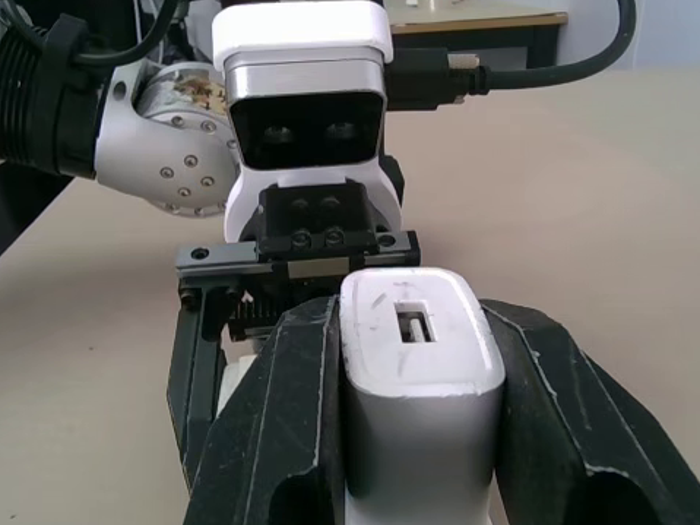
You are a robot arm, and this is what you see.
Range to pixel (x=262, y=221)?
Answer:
Its depth is about 18.1 cm.
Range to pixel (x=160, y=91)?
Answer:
Its depth is about 24.8 cm.
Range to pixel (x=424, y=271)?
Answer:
Its depth is about 10.0 cm.
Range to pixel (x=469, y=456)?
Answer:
Its depth is about 7.6 cm.
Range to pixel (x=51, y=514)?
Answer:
Its depth is about 17.4 cm.
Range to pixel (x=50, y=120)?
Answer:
Its depth is about 23.2 cm.
